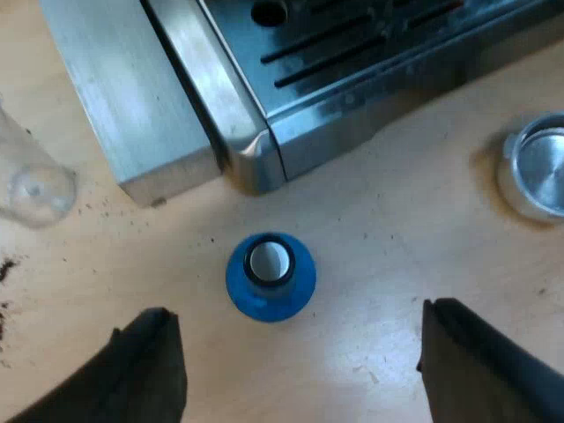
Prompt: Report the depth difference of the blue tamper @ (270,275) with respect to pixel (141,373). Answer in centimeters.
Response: I'd say 14.8 cm.

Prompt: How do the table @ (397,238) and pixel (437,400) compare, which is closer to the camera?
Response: Pixel (437,400) is closer.

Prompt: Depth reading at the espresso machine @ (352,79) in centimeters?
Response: It's roughly 27.8 cm from the lens.

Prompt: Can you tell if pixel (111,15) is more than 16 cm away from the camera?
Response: Yes

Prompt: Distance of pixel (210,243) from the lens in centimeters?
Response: It's about 31.3 cm away.

